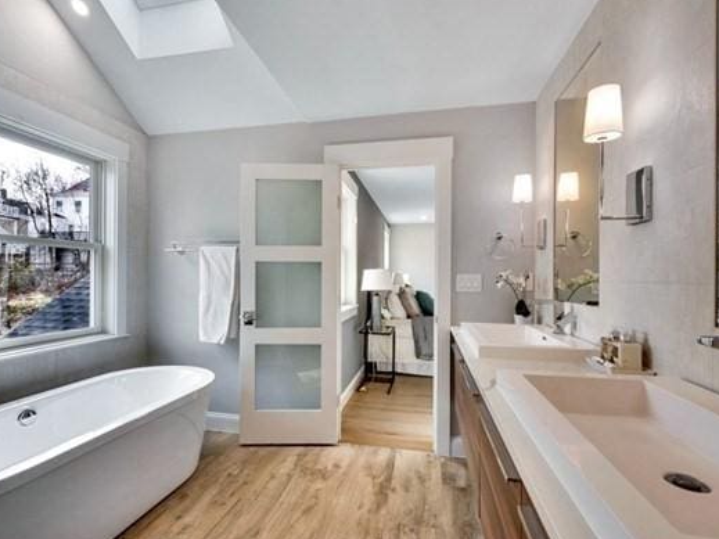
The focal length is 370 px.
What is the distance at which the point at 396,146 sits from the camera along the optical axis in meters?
2.53

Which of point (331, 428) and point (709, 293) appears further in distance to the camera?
point (331, 428)

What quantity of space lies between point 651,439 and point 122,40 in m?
3.22

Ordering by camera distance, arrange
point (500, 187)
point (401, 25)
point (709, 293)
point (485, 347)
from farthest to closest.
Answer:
1. point (500, 187)
2. point (401, 25)
3. point (485, 347)
4. point (709, 293)

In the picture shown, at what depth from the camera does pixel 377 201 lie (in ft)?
17.6

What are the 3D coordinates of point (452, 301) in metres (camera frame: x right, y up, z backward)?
(0.62, -0.21, -2.47)

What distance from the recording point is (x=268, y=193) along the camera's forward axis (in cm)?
265

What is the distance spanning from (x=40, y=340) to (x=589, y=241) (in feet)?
10.2

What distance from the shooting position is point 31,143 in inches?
86.0

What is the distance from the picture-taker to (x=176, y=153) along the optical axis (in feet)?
9.50

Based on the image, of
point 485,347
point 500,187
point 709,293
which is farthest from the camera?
point 500,187

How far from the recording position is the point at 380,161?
258 centimetres

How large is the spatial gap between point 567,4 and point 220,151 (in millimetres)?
2359

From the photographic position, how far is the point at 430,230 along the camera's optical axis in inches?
283

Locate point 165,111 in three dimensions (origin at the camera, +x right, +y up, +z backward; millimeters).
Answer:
(-1469, 1196, -2736)

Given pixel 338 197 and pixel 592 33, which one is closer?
pixel 592 33

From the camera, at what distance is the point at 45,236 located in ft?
7.54

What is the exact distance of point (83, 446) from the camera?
1431mm

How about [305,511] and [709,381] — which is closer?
[709,381]

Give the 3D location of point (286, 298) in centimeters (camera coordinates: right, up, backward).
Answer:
(-54, -21, -268)

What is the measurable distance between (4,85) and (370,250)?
400 cm

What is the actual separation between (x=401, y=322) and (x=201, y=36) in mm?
3282

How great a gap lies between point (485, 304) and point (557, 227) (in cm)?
69
